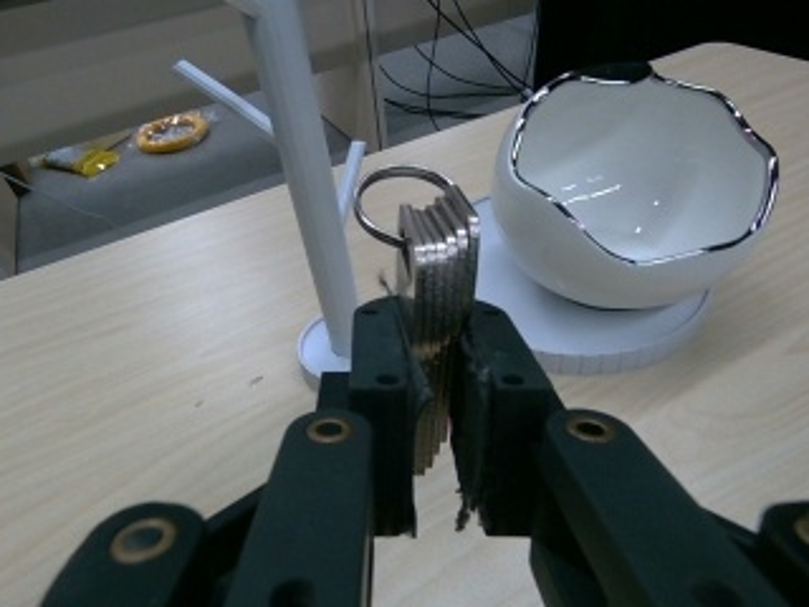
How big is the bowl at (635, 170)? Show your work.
Physical size ~ 12.5 cm
Opposite edges: (505, 141), (757, 239)
Size in the image = sqrt((757 - 505)**2 + (239 - 141)**2) = 270 px
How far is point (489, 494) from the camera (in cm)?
8.1
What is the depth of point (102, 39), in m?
1.36
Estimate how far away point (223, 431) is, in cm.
28.5
